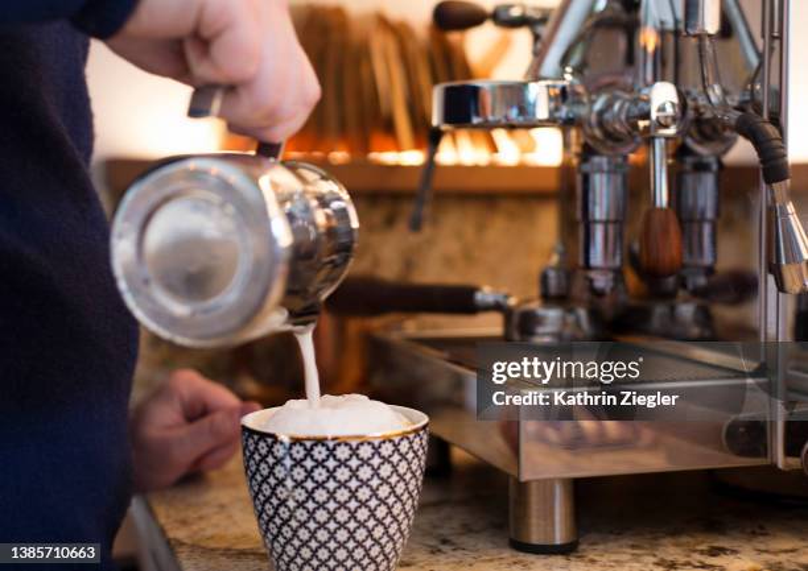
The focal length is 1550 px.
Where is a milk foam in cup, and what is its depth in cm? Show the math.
Pixel: (336, 417)
Edges: (264, 421), (405, 418)
Size in the image = sqrt((405 - 264)**2 + (421 - 418)**2) = 141 px
Real size ~ 6.8 cm
Distance from the camera = focal length * real size / size in the image = 1550 * 6.8 / 141 = 74.8 cm
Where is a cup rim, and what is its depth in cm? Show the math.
Pixel: (402, 410)
Edges: (242, 430), (428, 425)
Size in the image = sqrt((428 - 242)**2 + (430 - 425)**2) = 186 px
Real size ~ 9.1 cm
Distance from the camera = focal length * real size / size in the image = 1550 * 9.1 / 186 = 75.8 cm
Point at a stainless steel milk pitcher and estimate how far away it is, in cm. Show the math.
Pixel: (231, 245)
Edges: (112, 267), (358, 224)
Size in the image = sqrt((358 - 112)**2 + (267 - 224)**2) = 250 px
Real size ~ 10.2 cm
Distance from the camera = focal length * real size / size in the image = 1550 * 10.2 / 250 = 63.2 cm
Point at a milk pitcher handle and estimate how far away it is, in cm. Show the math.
Pixel: (211, 110)
Edges: (193, 92), (280, 156)
Size in the image = sqrt((280 - 193)**2 + (156 - 92)**2) = 108 px
Real size ~ 4.8 cm
Distance from the camera = focal length * real size / size in the image = 1550 * 4.8 / 108 = 68.9 cm
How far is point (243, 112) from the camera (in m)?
0.700
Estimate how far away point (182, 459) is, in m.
0.994
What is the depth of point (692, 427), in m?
0.825
